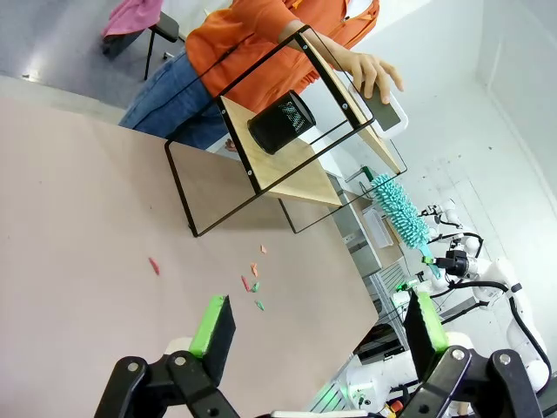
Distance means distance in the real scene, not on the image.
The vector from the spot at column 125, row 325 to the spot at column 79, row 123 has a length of 33.0 cm.
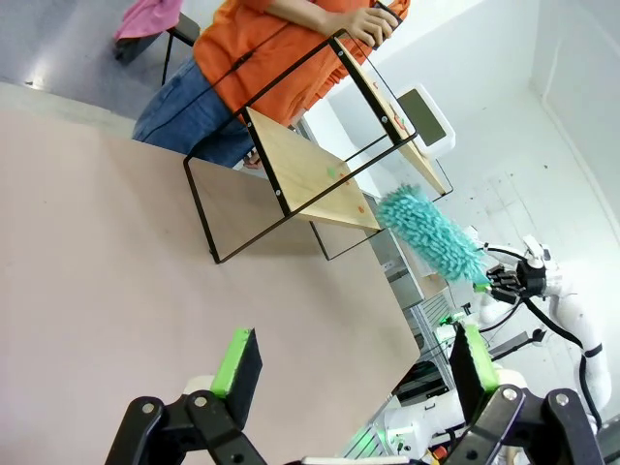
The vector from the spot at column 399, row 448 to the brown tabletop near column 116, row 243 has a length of 94.8 cm.
